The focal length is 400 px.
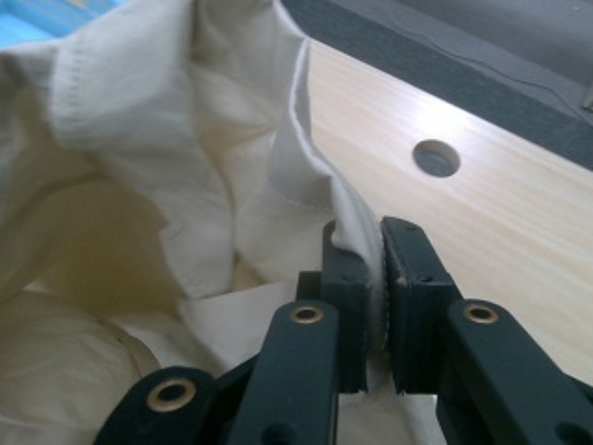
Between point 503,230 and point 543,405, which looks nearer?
point 543,405

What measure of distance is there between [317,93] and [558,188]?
27.2 centimetres

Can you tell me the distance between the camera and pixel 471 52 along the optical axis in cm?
158.2

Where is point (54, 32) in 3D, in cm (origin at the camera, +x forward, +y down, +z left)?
(47.4, -21.3, 27.0)

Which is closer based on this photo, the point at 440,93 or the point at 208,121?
the point at 208,121

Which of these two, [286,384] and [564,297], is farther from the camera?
[564,297]

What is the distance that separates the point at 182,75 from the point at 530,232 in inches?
13.42

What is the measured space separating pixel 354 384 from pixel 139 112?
0.120 m

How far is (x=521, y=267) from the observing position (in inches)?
13.44

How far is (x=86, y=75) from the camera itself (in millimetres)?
138

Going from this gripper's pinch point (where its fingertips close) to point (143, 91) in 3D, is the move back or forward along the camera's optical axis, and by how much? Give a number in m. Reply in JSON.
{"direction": "forward", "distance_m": 0.035}

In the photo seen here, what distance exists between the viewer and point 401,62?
1527 millimetres

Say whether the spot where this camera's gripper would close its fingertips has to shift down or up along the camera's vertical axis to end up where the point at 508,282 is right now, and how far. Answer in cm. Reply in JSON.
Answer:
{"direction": "down", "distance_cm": 4.6}

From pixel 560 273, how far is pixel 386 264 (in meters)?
0.331

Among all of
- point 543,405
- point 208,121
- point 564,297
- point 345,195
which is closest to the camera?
point 543,405

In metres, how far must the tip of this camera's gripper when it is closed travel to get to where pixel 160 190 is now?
0.106

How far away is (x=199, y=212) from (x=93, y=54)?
0.074 metres

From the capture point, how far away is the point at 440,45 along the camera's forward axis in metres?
1.594

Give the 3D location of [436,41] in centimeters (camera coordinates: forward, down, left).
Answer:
(160.2, -74.2, -57.4)

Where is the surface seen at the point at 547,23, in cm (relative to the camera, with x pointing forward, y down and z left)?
(171.5, -90.2, -113.4)

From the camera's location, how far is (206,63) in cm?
16.6

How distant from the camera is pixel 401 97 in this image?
44.8cm

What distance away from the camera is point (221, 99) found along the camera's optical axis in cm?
17.2

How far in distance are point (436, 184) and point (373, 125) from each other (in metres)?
0.095

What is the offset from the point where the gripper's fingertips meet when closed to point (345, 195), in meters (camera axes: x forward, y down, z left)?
(-0.017, -0.013, 0.007)

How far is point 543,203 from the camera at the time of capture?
37.9 centimetres

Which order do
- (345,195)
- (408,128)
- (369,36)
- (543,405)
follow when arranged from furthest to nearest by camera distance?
1. (369,36)
2. (408,128)
3. (345,195)
4. (543,405)
